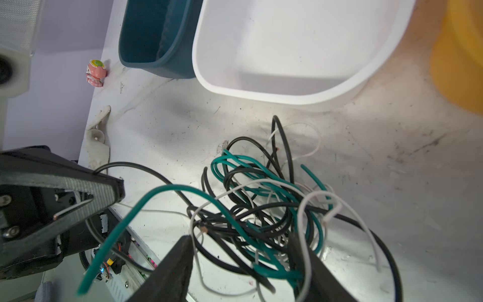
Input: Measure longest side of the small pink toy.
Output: 2.4 in
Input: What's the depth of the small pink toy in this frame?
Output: 16.7 in
